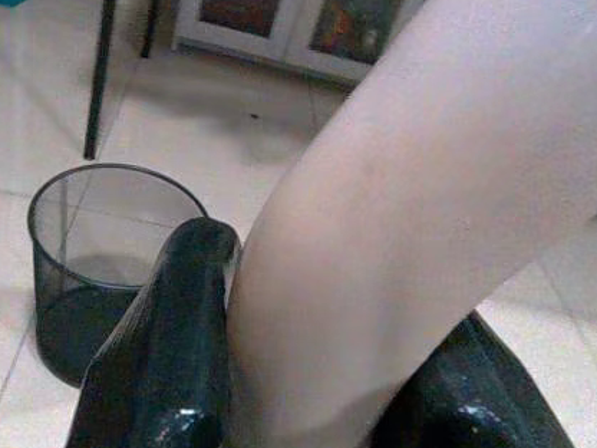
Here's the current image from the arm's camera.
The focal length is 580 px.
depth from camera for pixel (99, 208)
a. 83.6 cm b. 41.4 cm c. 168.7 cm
a.
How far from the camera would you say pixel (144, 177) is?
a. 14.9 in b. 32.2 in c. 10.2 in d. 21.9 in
b.
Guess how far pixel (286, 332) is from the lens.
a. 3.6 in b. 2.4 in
b.
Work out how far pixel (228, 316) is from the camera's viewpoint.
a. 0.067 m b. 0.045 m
a.
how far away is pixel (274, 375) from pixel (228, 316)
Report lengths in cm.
0.8 cm.
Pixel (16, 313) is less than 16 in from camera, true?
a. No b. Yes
a.
